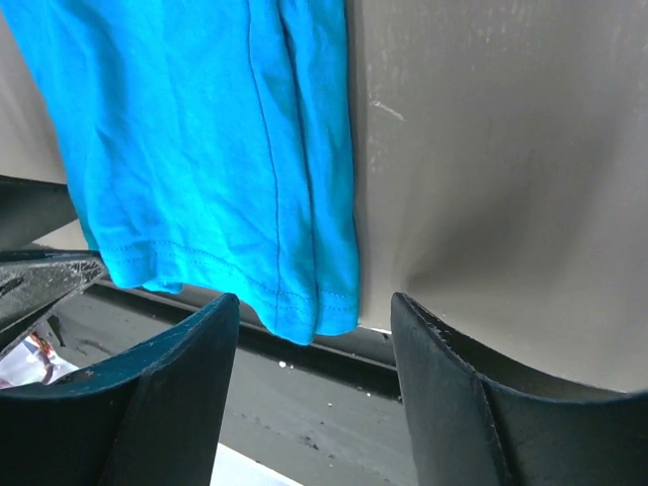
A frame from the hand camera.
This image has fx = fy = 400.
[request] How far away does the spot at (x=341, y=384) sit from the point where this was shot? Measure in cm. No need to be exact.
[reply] 20 centimetres.
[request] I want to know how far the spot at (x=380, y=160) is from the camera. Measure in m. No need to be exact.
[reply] 0.13 metres.
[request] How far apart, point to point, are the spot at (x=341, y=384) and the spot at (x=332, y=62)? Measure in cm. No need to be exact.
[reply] 15 centimetres.
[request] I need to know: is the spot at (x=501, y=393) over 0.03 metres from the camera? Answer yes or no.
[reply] Yes.
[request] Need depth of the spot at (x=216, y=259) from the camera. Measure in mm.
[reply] 184 millimetres.
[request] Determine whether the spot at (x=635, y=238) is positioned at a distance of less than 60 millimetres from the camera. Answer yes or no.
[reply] No.
